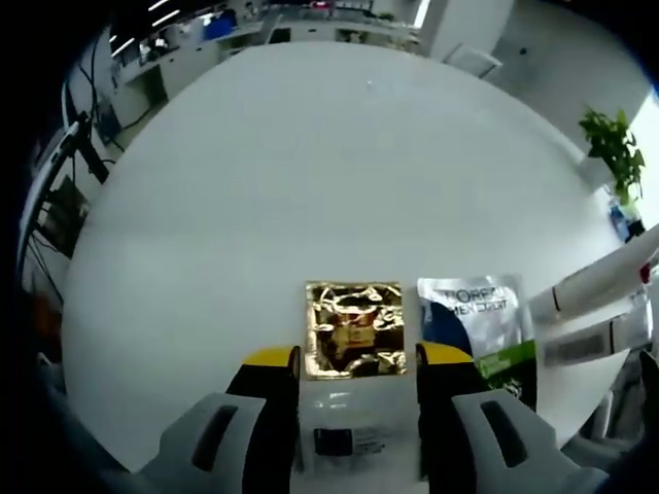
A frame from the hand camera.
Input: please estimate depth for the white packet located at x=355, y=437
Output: About 10.1 centimeters
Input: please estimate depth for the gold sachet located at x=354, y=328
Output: About 13.3 centimeters
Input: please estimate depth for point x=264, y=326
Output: About 12.7 centimeters
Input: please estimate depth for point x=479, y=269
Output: About 16.7 centimeters
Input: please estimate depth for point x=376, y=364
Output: About 12.5 centimeters
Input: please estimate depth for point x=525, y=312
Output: About 15.3 centimeters
